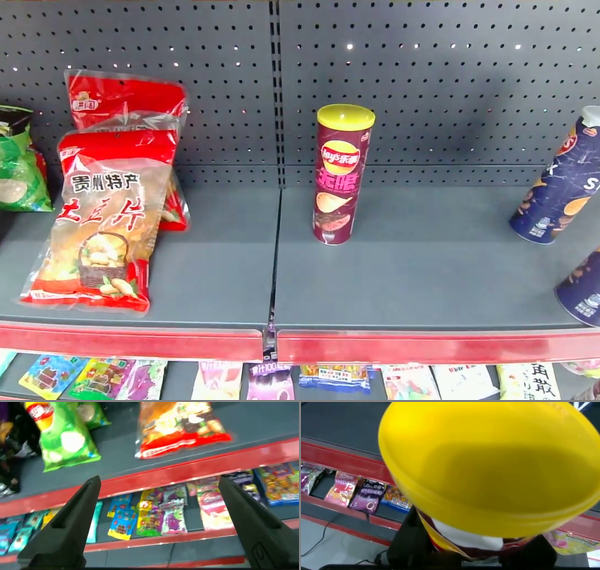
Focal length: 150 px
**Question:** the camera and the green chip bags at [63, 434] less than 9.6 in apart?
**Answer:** No.

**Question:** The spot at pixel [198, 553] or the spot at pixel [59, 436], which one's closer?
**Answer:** The spot at pixel [59, 436].

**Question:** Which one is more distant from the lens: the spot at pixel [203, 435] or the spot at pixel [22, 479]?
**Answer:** The spot at pixel [22, 479].

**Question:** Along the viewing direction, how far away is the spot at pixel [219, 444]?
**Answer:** 11.2 in.

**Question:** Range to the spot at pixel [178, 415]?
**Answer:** 11.1 in.

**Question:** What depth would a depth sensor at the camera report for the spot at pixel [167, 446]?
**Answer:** 11.9 in.

